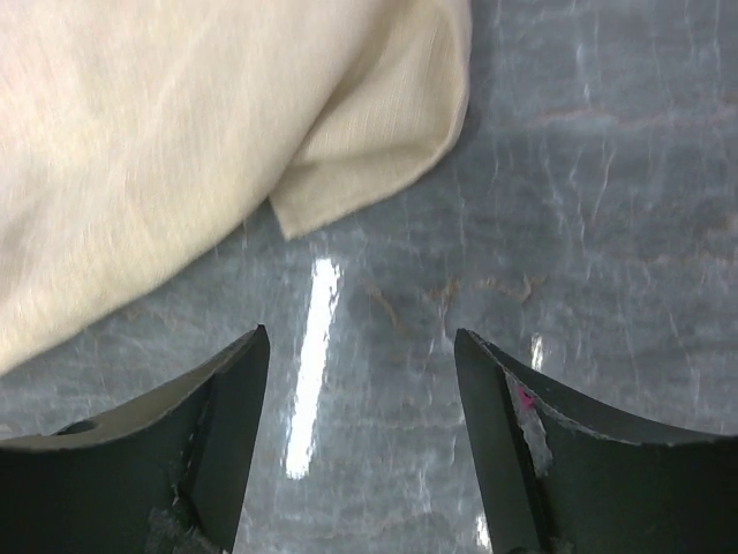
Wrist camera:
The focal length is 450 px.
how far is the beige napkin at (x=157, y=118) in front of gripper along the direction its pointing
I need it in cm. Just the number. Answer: 9.2
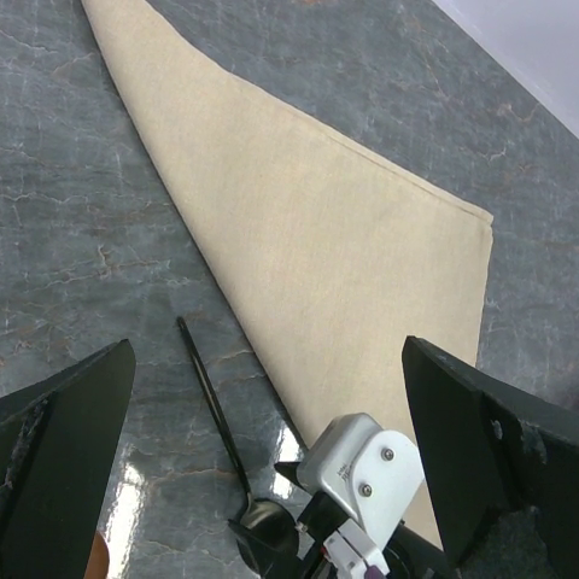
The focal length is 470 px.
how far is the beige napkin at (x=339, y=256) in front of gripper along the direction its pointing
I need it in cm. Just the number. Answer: 21.5
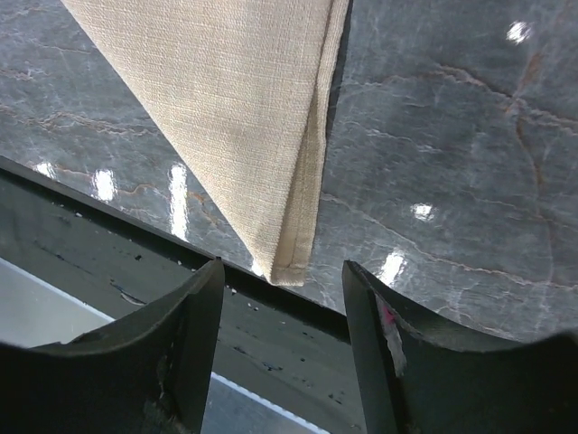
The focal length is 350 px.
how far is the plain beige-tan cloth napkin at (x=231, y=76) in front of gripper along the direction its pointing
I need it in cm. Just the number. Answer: 6.5
